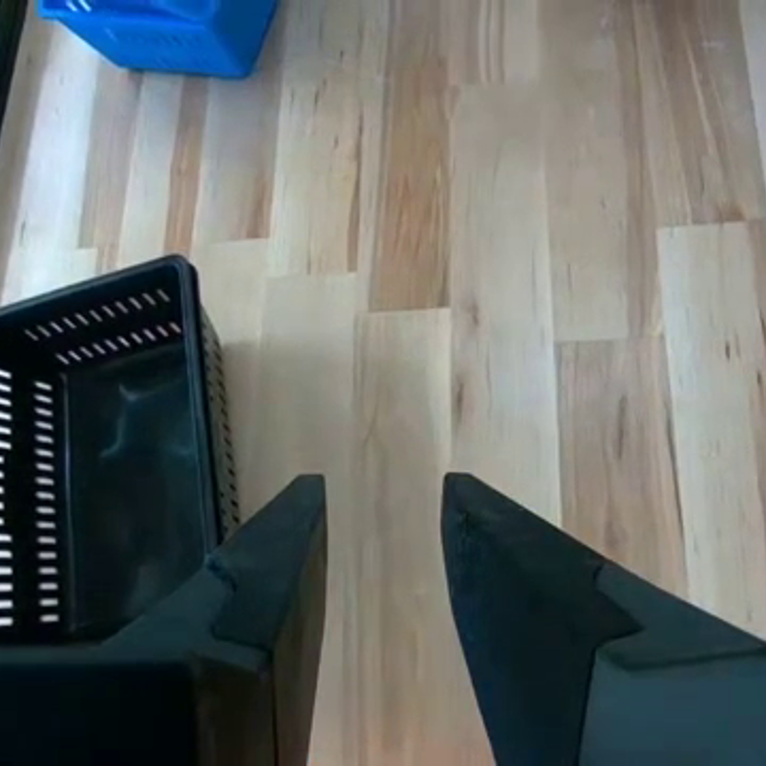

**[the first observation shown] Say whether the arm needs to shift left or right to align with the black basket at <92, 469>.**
Left.

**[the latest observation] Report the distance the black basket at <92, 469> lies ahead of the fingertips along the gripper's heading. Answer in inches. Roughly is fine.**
Approximately 8 inches.

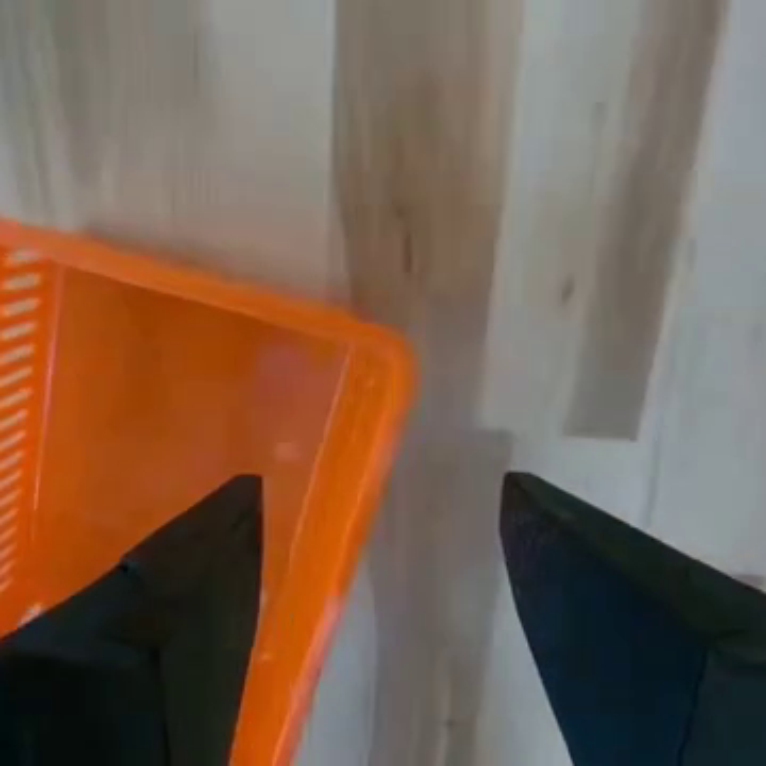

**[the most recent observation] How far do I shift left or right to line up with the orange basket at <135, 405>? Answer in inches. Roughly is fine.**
Left: 3 inches.

